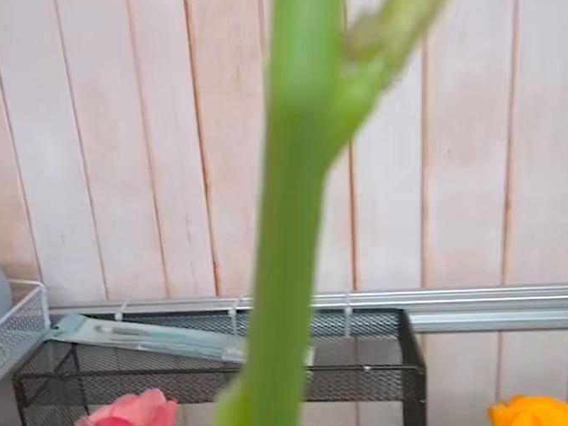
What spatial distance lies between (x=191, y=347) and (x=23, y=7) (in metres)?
0.327

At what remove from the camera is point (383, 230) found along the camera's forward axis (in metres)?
0.554

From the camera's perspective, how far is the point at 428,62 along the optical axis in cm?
51.5

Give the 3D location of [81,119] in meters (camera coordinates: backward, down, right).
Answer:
(-0.535, -0.082, -0.196)

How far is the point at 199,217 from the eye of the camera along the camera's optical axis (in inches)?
21.90

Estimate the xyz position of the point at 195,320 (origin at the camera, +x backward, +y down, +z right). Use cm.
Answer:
(-53.4, 9.8, -8.7)

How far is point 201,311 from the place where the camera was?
1.763 ft

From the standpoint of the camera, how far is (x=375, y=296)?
532 mm

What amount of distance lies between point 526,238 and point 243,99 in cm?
29.0

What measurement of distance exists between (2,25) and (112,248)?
220 millimetres

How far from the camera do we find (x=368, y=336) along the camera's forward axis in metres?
0.522

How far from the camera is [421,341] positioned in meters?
0.577

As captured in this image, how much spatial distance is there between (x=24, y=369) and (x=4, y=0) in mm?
312

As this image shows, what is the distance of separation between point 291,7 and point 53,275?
0.573m

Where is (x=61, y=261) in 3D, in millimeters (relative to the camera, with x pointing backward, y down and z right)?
(-572, 49, -234)

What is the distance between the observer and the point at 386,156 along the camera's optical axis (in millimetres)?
538

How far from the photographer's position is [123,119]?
534mm

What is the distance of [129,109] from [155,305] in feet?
0.592
